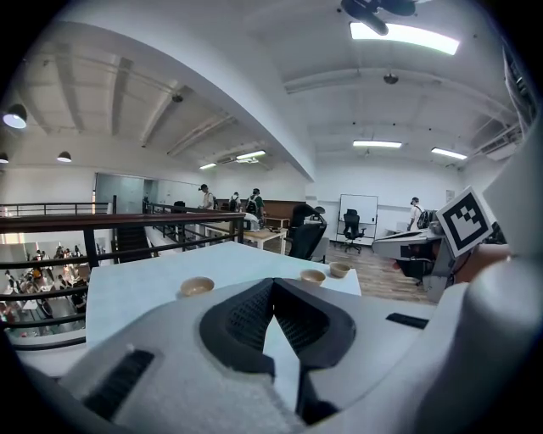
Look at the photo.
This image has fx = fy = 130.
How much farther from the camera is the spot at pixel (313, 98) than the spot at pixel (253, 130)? 0.48 m
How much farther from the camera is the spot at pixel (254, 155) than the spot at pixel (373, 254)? 1.30 m
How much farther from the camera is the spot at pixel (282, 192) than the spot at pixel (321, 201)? 0.82 m
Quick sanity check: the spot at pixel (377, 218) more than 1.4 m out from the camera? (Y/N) Y
